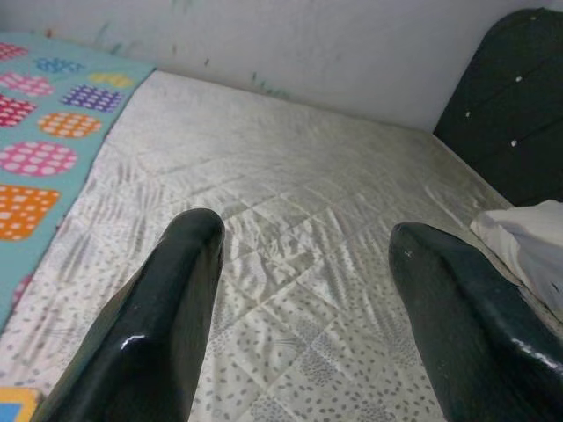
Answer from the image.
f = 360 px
Question: Could you estimate how much farther pixel [391, 156] is from the camera than pixel [213, 145] in mm?
Answer: 307 millimetres

Question: Could you estimate how much farther pixel [79, 173] is from the camera than pixel [490, 280] in mm?
Answer: 638 millimetres

Question: Could you estimate how much farther pixel [25, 90] is from the camera than pixel [185, 187] in mm?
Answer: 136 millimetres

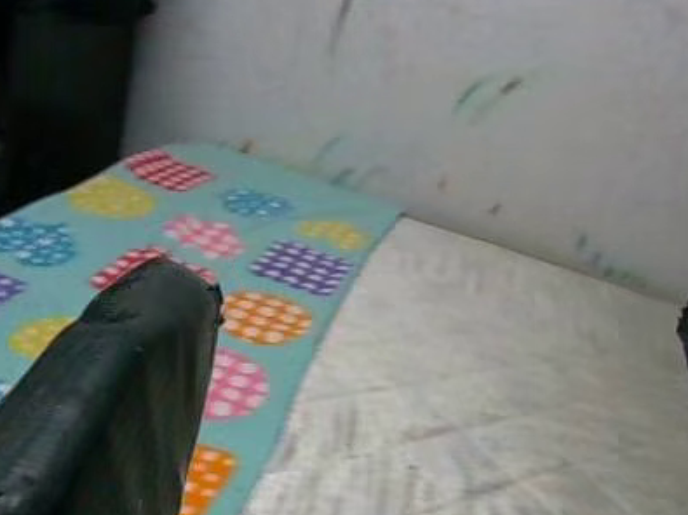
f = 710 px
Question: Could you estimate how much farther pixel [446, 234] is from the camera than pixel [438, 362] in mm?
Answer: 453 millimetres

Question: Could you estimate how much farther pixel [195, 173] is from the camera than pixel [451, 326] in mm?
Answer: 259 millimetres

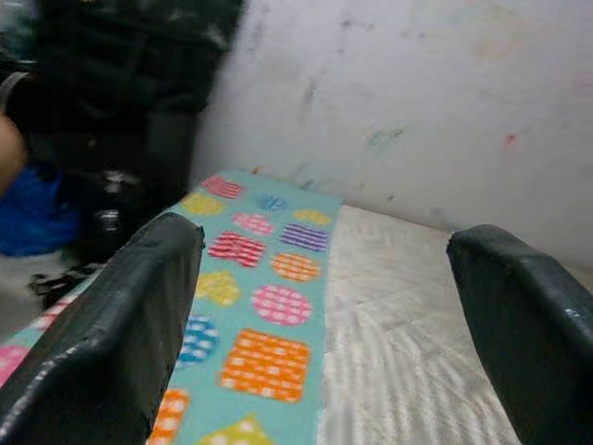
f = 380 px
Question: Could you estimate how much farther pixel [303, 245] is from the camera than pixel [359, 387] in mm?
Answer: 419 millimetres

